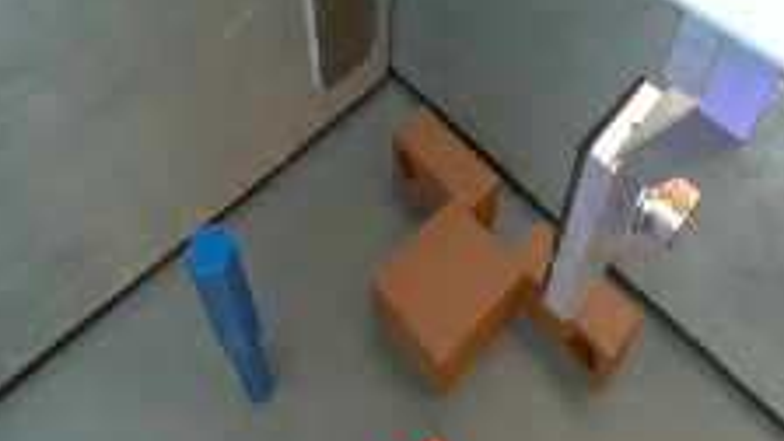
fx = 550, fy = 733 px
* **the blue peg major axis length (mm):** 96
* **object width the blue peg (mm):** 20
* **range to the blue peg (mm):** 250
